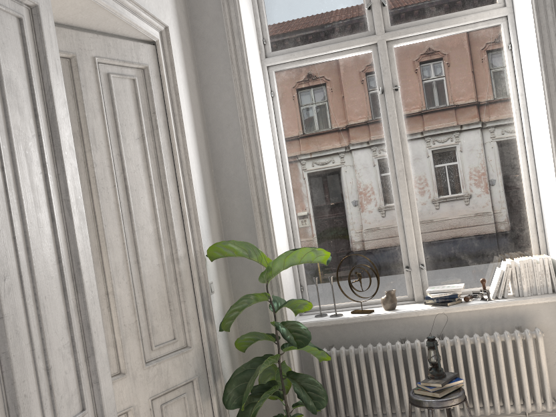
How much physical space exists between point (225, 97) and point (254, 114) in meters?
0.24

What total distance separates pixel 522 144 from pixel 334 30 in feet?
5.12

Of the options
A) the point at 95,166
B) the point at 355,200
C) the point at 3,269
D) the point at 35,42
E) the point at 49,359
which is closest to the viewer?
the point at 3,269

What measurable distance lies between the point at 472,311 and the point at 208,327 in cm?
184

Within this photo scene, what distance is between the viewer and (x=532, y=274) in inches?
158

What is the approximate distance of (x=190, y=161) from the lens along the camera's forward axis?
366 cm

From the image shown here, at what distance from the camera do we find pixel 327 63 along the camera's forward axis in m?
4.44

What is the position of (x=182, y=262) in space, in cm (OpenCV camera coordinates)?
(-55, 31, 334)

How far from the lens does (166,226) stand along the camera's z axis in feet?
10.8

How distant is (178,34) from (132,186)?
121 centimetres

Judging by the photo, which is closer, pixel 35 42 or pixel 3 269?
pixel 3 269

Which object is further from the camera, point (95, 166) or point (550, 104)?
point (550, 104)

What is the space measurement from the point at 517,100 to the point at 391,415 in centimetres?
233

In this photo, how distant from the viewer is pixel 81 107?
9.55 ft

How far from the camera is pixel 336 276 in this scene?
14.3 ft

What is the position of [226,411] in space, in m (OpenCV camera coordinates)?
(-0.30, 1.21, 3.47)

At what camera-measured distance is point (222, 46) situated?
4060 millimetres

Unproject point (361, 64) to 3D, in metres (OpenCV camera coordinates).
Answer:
(0.61, -1.05, 4.39)

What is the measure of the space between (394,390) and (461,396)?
0.59 meters

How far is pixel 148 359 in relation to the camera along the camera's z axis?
307 cm

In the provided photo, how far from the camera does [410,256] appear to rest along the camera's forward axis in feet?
14.2

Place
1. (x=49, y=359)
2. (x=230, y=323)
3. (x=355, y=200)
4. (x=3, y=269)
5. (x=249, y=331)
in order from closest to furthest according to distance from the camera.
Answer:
(x=3, y=269) < (x=49, y=359) < (x=230, y=323) < (x=249, y=331) < (x=355, y=200)

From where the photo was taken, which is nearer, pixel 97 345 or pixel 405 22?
pixel 97 345
